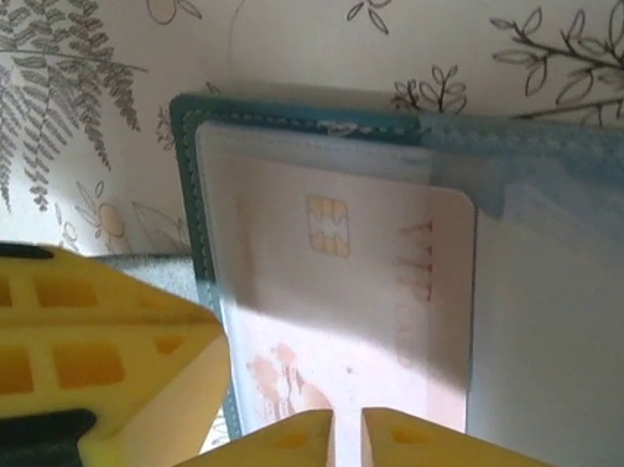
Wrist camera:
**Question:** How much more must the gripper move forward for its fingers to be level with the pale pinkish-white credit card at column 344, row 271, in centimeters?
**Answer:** 2.7 cm.

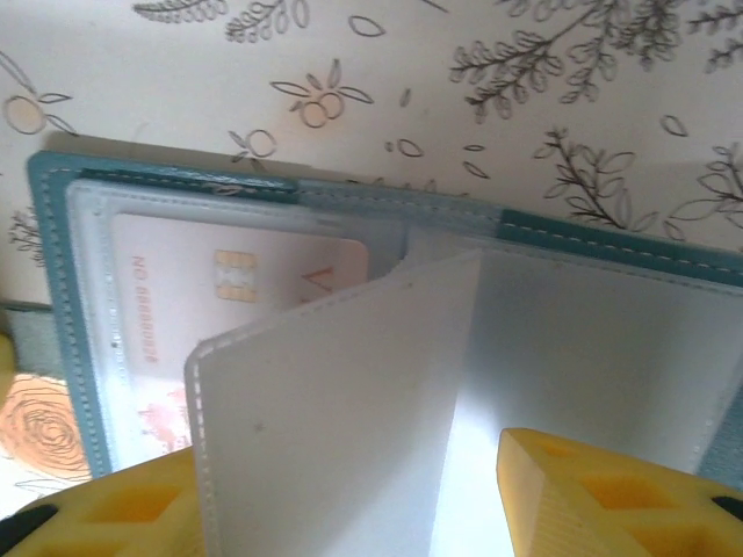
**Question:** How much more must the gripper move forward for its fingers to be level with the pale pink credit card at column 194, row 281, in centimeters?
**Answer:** 2.5 cm.

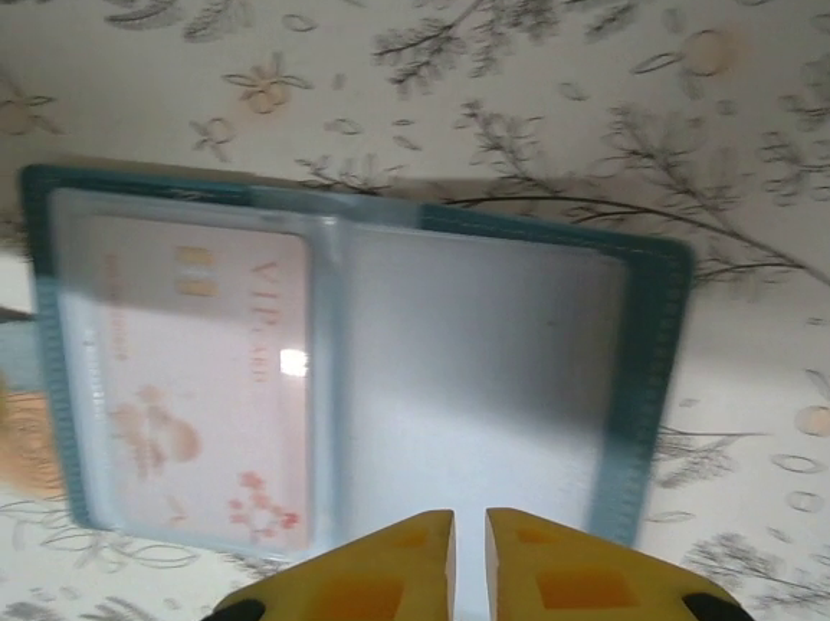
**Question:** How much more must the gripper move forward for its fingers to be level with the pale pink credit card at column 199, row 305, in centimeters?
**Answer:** 5.4 cm.

